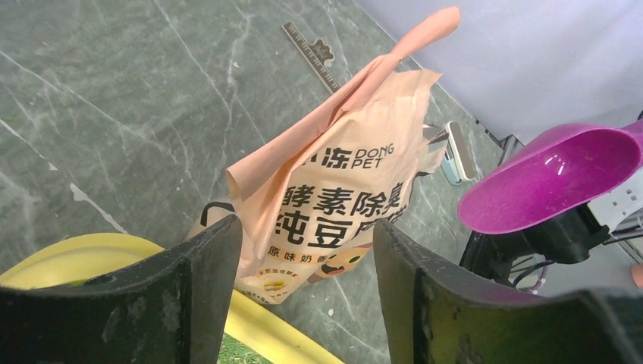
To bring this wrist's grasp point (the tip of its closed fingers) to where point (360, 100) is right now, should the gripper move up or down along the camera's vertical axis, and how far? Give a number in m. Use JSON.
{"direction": "up", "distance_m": 0.059}

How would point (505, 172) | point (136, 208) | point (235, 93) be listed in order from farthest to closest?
point (235, 93), point (136, 208), point (505, 172)

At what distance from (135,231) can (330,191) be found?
239 mm

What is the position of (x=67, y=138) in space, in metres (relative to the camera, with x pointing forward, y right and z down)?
(0.339, -0.264, -0.048)

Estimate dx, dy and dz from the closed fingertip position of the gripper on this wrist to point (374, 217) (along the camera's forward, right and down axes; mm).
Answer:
(80, 44, 6)

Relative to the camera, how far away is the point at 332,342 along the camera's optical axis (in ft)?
1.231

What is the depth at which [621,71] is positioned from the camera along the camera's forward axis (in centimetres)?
55.2

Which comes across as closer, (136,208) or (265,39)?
(136,208)

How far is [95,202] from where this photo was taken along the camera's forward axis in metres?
0.327

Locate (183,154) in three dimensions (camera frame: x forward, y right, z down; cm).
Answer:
(38.6, -16.2, -3.5)

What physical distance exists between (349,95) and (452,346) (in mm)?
123

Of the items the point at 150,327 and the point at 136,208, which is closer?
the point at 150,327

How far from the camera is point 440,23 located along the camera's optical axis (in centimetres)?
18.6

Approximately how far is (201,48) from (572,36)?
2.011 ft

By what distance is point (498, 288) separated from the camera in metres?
0.072

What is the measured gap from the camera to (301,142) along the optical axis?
148 millimetres

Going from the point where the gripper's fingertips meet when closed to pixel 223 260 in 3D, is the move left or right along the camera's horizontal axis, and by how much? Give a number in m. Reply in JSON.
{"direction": "left", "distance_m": 0.030}

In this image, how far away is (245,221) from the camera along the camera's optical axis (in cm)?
14.4

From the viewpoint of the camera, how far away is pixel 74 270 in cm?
17.2

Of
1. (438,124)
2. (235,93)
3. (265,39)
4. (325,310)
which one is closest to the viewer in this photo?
(325,310)

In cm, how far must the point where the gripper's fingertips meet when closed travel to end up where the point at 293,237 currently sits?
7.9

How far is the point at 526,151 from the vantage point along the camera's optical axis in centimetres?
22.7

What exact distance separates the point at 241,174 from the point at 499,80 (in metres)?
0.704

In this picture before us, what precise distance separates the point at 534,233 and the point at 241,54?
1.641 ft

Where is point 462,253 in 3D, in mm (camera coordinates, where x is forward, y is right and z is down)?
(519, 225, 111)

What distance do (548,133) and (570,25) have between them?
1.541 feet
